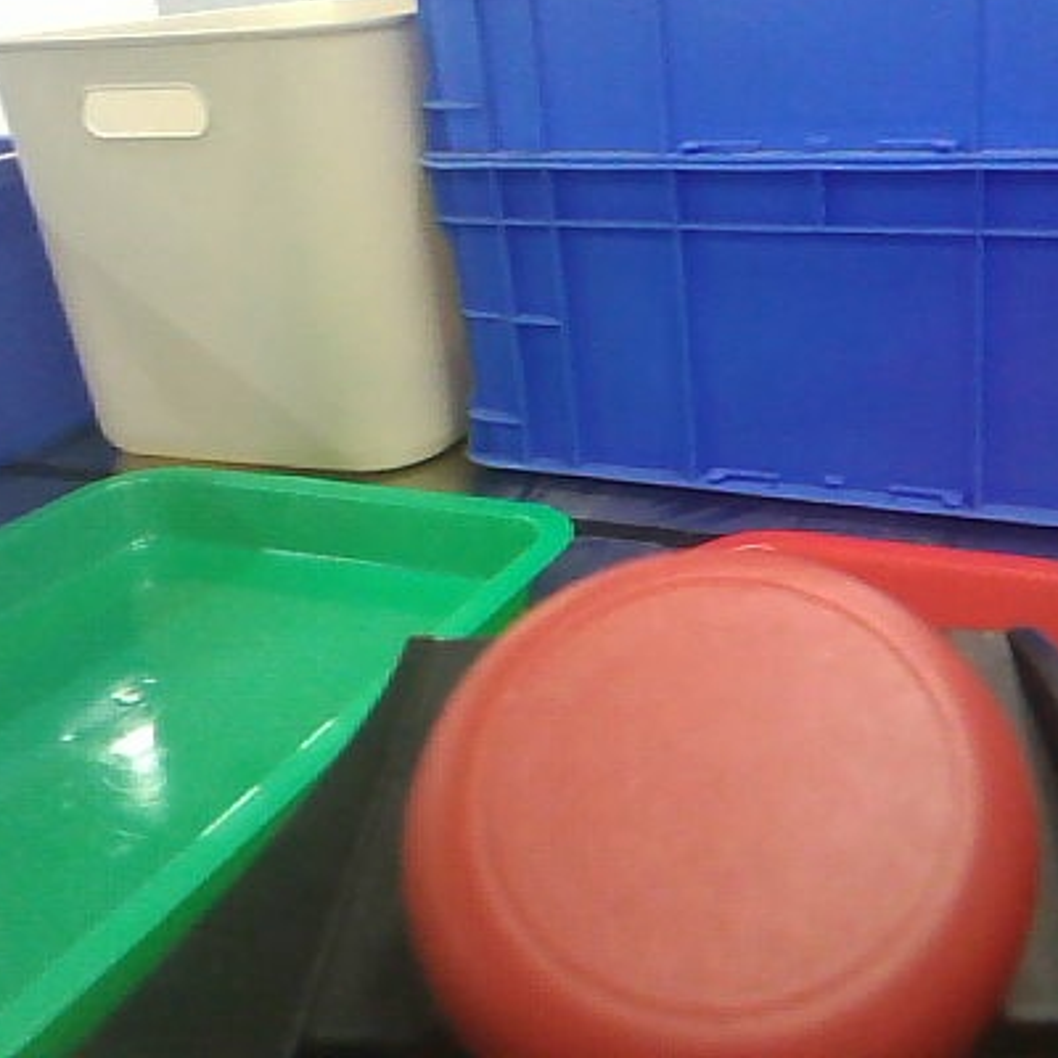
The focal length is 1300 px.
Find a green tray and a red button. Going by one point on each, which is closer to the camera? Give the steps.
Green tray: pixel (117, 681), depth: about 51.0 cm
Red button: pixel (723, 808), depth: about 7.6 cm
Depths: 7.6 < 51.0
Closer: red button
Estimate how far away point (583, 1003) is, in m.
0.067
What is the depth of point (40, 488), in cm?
70.9
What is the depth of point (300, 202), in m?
0.631
